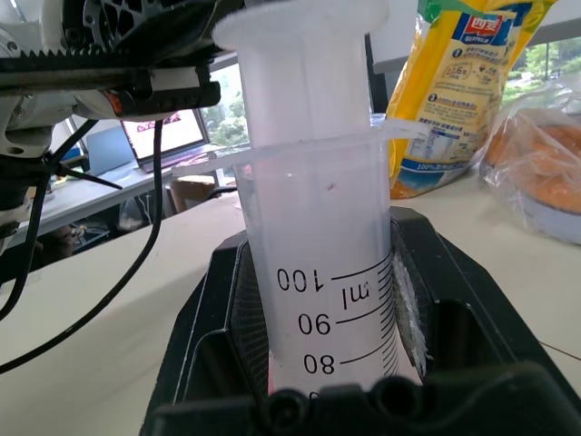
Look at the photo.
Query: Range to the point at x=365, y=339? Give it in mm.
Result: 81
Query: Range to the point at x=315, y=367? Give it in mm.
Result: 82
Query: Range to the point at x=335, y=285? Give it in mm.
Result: 75
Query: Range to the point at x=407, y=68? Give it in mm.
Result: 422
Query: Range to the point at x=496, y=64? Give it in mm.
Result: 386
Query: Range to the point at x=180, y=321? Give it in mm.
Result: 65
